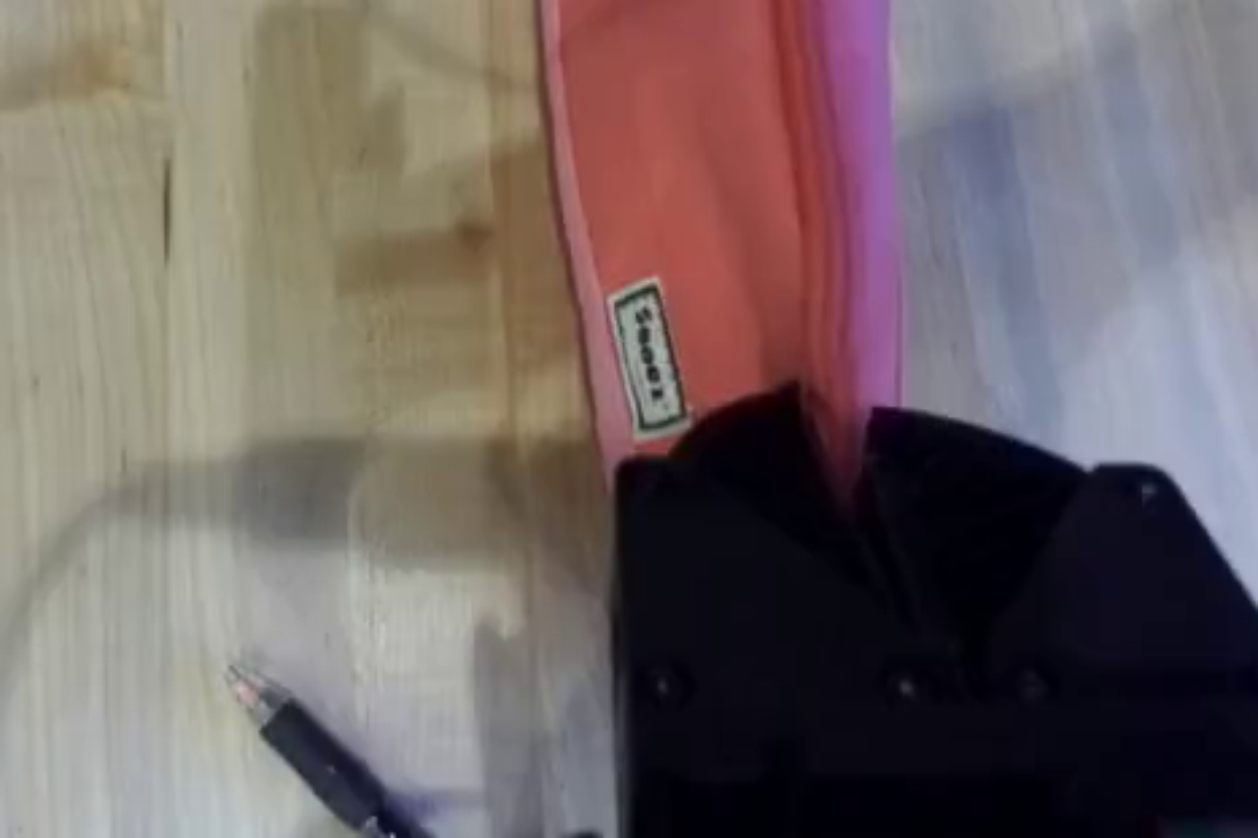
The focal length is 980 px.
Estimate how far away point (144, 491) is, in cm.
25.7
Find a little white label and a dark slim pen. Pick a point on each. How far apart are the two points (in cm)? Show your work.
Little white label: pixel (637, 303), depth: about 22.7 cm
Dark slim pen: pixel (343, 782), depth: about 24.0 cm
Offset across the image: about 13.6 cm
Depth offset = 24.0 - 22.7 = 1.3 cm
Distance = sqrt(offset across the image^2 + depth offset^2) = sqrt(13.6^2 + 1.3^2) = 13.7 cm
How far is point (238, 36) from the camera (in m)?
0.285
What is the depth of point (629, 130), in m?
0.229
